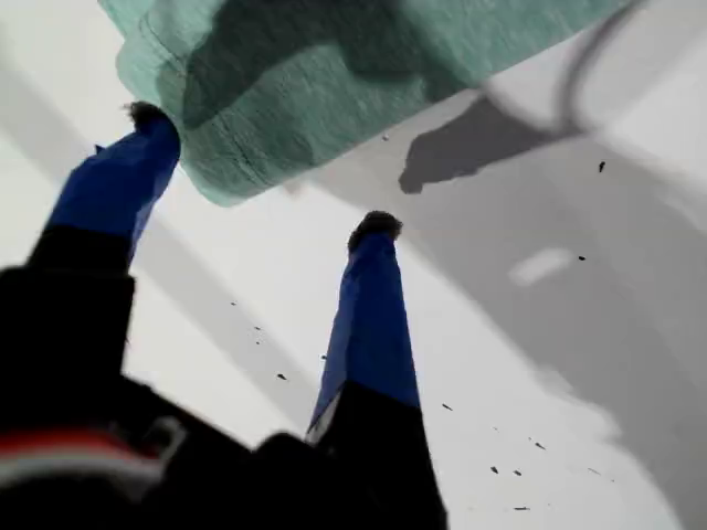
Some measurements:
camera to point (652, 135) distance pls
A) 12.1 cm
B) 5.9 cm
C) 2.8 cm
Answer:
A
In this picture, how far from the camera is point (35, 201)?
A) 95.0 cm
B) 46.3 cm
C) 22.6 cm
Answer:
C
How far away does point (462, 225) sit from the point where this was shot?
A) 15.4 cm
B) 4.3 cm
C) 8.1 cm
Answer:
A
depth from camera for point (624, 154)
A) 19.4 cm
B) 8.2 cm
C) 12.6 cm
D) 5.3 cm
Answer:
C
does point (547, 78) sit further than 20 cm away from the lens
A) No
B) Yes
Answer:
A
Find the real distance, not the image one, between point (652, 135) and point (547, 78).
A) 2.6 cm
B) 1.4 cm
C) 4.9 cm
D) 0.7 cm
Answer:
A
